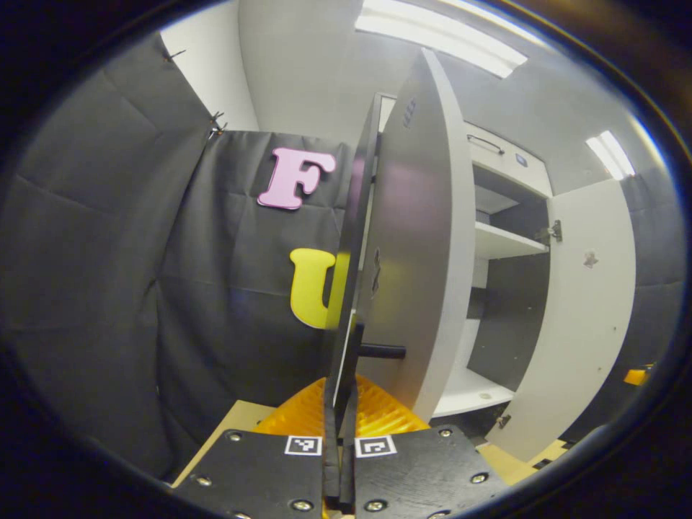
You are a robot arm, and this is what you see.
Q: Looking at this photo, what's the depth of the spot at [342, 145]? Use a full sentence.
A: The photo places the spot at [342, 145] at a depth of 26.2 inches.
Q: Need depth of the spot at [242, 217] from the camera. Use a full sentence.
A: The depth of the spot at [242, 217] is 22.8 inches.
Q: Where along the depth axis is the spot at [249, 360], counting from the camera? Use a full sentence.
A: The spot at [249, 360] is at a depth of 21.5 inches.
